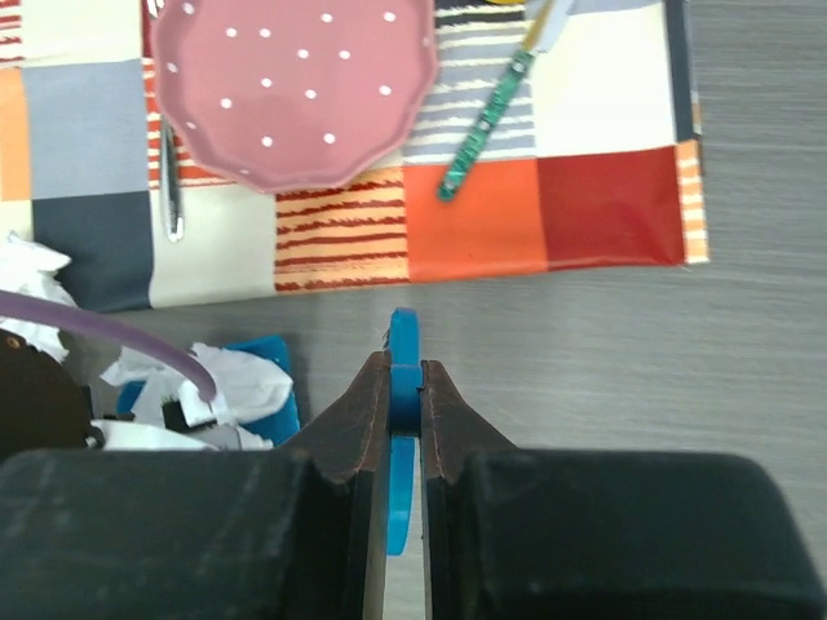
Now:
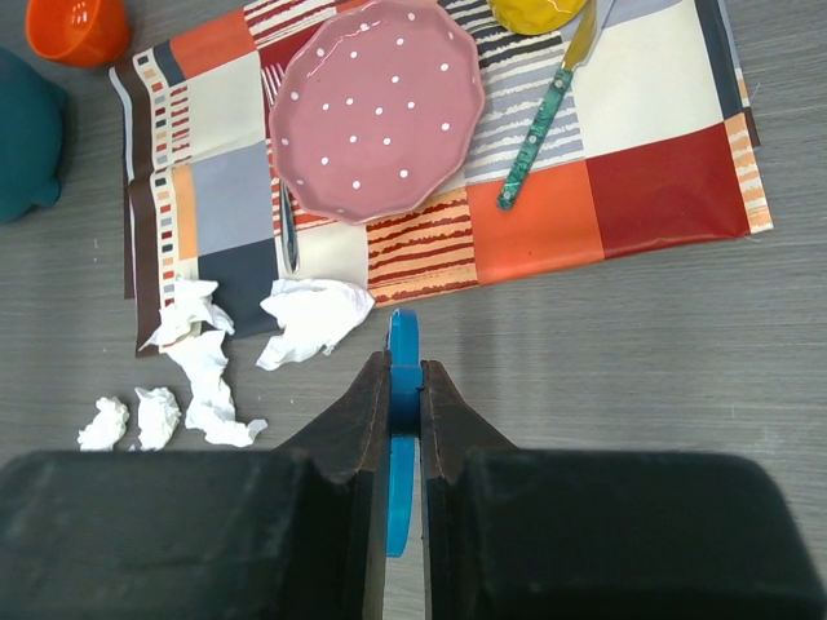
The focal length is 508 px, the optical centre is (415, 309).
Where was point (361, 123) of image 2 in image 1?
[278, 64]
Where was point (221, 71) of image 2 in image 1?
out of view
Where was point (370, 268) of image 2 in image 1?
[278, 247]
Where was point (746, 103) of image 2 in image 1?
[697, 130]
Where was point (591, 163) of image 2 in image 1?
[542, 163]
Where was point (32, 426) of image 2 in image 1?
out of view
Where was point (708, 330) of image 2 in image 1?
[636, 353]
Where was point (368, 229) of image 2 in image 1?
[278, 199]
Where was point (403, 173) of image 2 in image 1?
[329, 138]
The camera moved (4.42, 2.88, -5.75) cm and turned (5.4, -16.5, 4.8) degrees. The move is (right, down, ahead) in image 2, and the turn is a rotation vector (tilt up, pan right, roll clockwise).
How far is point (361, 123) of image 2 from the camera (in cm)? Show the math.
Same point in image 1: (278, 64)
Lens distortion: small
Without the rotation = (278, 64) rotated by (-5.4, 16.5, -4.8) degrees = (413, 134)
Shift in x = 413 - 361 = 52 px
Pixels from centre = 413 - 415 = -2 px
Depth = (focal length * move right - pixels from centre * move ahead) / shift = (508 * 4.42 - (-2) * (-5.75)) / 52 = (2245.36 - 11.5) / 52 = 2233.86 / 52 = 43.0 cm
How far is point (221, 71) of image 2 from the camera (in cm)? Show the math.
Same point in image 1: out of view, so can't triangulate
Depth: about 50.4 cm
